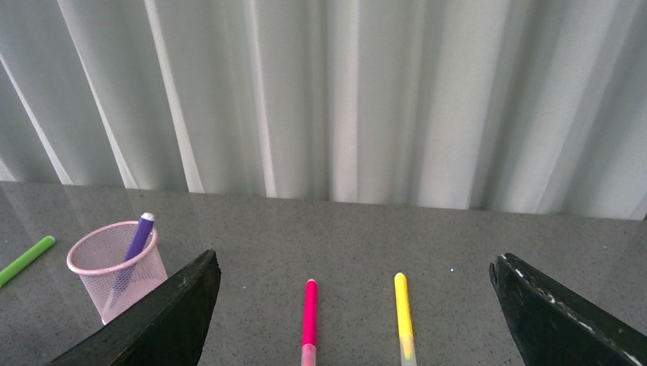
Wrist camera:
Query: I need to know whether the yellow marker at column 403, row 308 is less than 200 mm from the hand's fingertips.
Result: No
